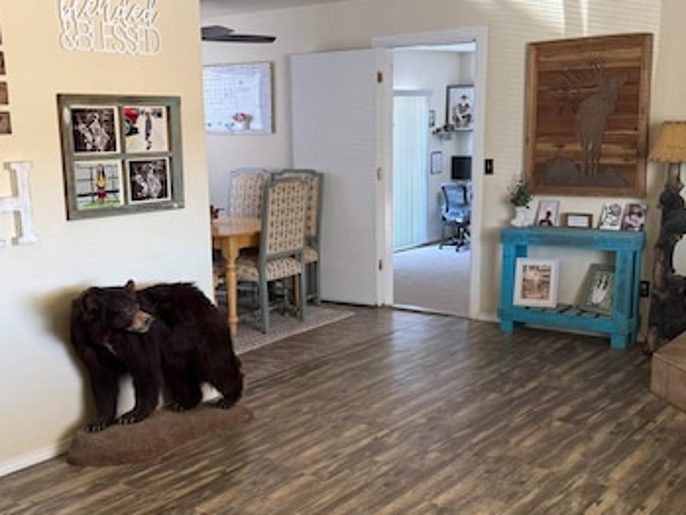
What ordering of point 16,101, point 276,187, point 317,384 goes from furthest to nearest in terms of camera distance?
point 276,187, point 317,384, point 16,101

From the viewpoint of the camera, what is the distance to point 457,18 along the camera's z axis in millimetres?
6058

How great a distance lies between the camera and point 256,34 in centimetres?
709

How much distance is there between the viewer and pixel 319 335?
5938 millimetres

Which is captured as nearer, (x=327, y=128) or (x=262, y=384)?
(x=262, y=384)

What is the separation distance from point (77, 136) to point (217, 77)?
3.69m

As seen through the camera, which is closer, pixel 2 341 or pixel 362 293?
pixel 2 341

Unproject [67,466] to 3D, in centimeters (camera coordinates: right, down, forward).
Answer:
(-125, 95, 370)

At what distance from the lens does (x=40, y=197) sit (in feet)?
12.0

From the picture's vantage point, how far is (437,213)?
33.3 ft

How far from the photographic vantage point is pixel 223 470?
3615mm

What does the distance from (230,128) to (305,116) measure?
841 millimetres

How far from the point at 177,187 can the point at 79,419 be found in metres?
1.26

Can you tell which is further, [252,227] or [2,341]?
[252,227]

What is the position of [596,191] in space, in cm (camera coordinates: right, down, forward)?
(167, -43, 567)

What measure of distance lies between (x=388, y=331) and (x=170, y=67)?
104 inches

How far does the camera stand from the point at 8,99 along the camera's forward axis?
3.51 m

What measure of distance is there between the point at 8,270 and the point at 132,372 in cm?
73

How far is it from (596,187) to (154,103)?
9.97ft

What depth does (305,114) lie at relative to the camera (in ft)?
22.4

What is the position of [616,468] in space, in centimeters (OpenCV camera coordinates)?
(118, 92, 364)

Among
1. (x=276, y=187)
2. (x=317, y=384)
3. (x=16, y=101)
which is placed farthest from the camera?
(x=276, y=187)

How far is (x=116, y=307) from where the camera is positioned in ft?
12.1
